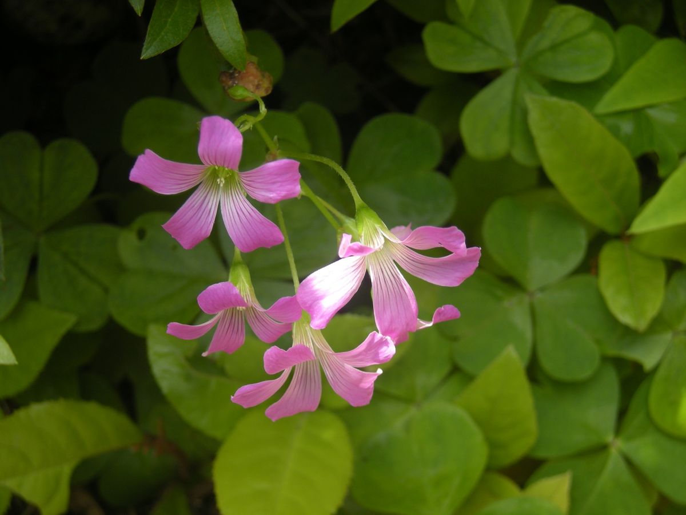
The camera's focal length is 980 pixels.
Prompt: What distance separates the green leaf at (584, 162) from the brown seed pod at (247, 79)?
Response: Around 5 cm, point to point.

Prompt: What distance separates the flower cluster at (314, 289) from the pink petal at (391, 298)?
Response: Around 1 cm, point to point.

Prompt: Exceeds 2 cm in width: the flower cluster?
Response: yes

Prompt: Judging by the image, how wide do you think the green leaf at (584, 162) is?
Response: Looks like 1 cm.

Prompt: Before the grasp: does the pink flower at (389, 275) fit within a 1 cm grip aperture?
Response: no

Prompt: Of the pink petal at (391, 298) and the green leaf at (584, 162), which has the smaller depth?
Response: The nearer one is the pink petal.

